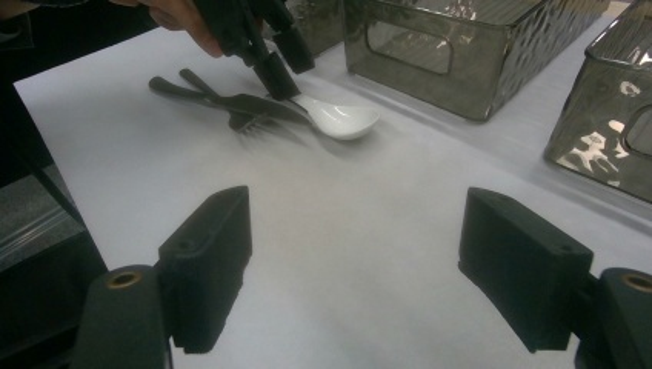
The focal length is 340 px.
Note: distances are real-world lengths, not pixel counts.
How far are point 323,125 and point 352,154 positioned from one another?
36 mm

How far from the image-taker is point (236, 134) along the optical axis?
293 mm

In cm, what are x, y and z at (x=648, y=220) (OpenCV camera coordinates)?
(18.4, 2.1, 18.9)

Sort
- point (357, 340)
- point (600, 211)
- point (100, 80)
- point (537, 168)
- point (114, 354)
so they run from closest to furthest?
1. point (114, 354)
2. point (357, 340)
3. point (600, 211)
4. point (537, 168)
5. point (100, 80)

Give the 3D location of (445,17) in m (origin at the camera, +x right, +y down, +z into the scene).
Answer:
(0.081, -0.114, 0.226)

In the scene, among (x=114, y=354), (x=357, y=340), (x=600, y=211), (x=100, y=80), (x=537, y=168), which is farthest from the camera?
(x=100, y=80)

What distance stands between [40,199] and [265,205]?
149.8 centimetres

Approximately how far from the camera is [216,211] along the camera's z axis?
0.273ft

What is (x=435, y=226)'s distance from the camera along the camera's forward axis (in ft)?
0.671

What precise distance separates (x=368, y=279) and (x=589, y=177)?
15.5cm

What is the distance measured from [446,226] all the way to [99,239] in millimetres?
235

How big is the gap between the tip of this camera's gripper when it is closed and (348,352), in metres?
0.092

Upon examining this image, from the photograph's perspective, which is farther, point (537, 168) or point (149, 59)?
point (149, 59)

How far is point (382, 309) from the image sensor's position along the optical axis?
175mm

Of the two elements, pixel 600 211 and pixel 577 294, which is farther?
pixel 600 211

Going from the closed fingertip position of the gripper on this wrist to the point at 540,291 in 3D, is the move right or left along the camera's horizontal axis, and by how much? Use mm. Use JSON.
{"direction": "right", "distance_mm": 37}

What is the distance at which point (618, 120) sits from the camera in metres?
0.179

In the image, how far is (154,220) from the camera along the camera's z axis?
238 millimetres

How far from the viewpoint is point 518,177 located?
22.2 centimetres

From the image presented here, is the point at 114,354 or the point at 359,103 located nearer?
the point at 114,354

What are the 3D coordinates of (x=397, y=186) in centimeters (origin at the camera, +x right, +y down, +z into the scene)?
(5.0, 0.2, 23.0)

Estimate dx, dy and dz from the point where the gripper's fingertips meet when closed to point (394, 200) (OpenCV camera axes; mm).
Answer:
(37, 4, 110)

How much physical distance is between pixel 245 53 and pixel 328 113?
79 millimetres

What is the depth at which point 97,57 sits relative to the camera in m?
0.440

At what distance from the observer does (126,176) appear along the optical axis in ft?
0.901

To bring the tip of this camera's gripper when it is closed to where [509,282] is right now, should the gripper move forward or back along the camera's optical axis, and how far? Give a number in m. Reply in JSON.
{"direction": "back", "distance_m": 0.033}
